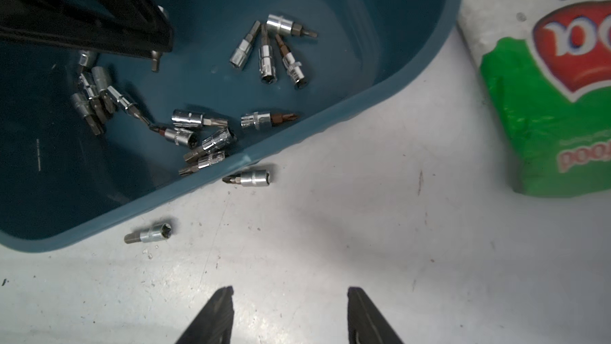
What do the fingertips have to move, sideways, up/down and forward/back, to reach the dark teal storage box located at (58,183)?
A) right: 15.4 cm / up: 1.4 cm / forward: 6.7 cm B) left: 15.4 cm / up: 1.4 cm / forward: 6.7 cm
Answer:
B
